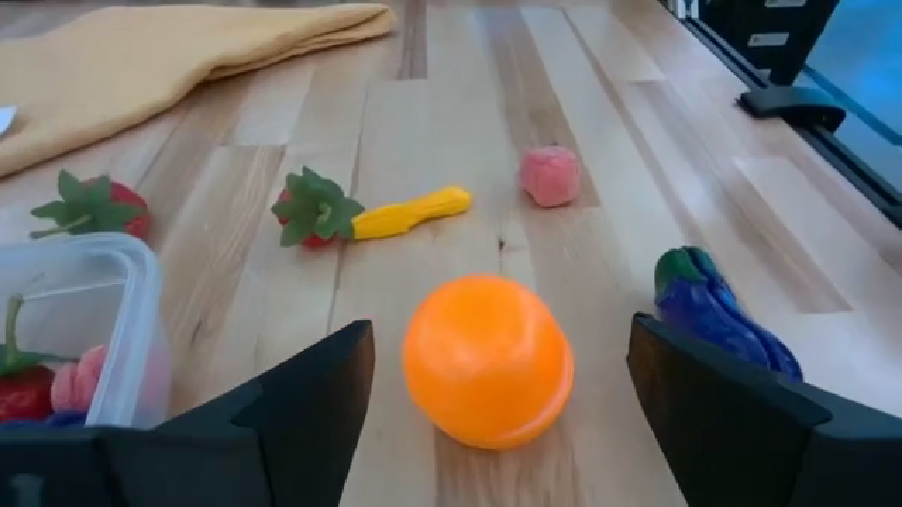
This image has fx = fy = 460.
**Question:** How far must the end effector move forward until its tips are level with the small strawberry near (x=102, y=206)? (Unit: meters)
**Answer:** 0.104

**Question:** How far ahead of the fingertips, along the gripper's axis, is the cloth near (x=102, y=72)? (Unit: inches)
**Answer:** 10.1

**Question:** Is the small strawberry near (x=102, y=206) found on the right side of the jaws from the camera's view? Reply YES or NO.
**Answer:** NO

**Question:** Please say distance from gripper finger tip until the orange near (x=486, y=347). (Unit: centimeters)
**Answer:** 2.1

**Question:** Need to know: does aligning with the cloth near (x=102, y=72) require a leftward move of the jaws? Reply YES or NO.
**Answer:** YES

